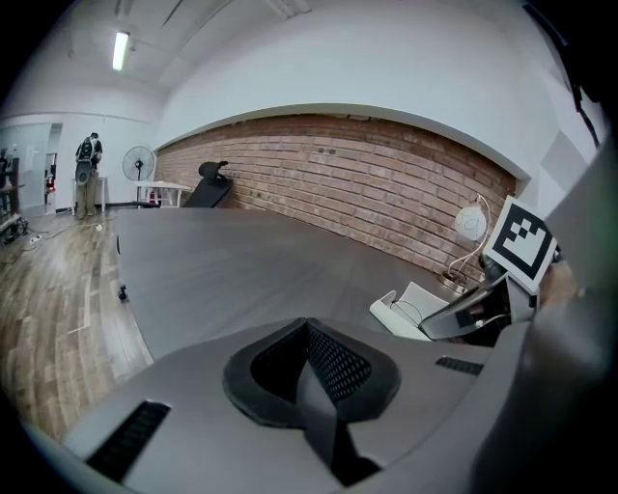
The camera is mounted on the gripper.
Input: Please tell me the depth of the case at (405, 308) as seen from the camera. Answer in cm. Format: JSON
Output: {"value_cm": 23.0}
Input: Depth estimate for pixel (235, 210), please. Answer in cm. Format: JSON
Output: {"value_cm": 67.3}
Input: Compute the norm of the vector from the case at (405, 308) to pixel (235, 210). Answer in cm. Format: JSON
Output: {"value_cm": 76.1}
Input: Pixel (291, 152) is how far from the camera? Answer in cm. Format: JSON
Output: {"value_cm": 84.0}
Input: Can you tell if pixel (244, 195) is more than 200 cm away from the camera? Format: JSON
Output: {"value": false}
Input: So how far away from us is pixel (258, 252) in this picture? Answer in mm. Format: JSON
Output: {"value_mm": 311}
